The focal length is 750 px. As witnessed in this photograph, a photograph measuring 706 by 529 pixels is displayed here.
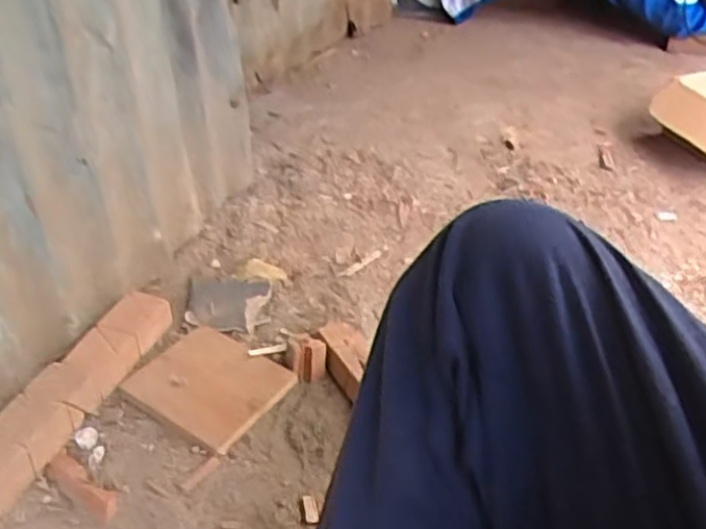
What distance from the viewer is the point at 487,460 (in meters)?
0.37

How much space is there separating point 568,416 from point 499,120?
1.10 meters

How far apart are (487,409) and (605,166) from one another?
3.248 ft

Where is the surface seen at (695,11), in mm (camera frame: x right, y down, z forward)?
(754, -557, 1649)

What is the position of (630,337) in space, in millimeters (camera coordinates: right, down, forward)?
(132, 35, 356)

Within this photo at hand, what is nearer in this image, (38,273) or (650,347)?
(650,347)

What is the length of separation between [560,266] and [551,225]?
0.03 m

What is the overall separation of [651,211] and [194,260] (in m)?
0.68

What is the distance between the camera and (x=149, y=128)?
875 millimetres

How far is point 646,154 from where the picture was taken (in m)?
1.28

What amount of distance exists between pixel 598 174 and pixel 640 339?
921 mm

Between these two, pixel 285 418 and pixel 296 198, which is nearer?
pixel 285 418

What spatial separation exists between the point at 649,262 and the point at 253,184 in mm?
582

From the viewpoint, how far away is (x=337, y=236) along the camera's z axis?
40.29 inches

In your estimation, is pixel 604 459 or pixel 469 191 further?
pixel 469 191

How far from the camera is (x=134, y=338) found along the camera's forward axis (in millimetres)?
784

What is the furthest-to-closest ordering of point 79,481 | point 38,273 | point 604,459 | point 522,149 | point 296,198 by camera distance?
point 522,149 > point 296,198 > point 38,273 > point 79,481 > point 604,459

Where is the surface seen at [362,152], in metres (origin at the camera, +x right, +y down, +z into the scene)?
(0.017, -0.187, 1.251)

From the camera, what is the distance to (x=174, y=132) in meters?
0.93

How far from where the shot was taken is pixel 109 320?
79.3cm

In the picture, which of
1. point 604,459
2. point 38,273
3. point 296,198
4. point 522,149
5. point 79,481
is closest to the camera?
point 604,459

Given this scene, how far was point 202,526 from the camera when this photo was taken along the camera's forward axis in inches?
26.01

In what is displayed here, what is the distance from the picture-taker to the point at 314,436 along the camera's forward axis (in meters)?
0.75
